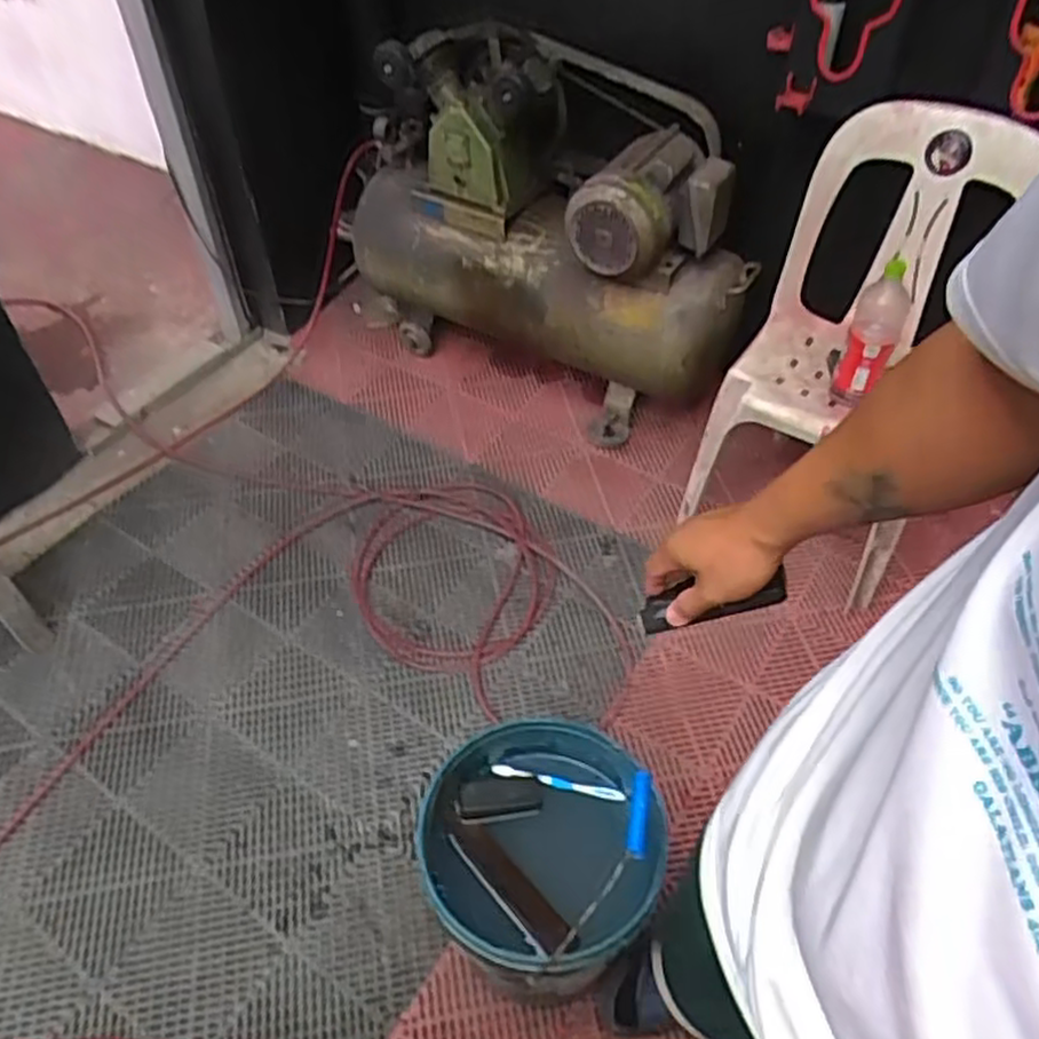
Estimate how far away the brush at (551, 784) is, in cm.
114.1
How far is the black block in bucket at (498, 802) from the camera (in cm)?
111.7
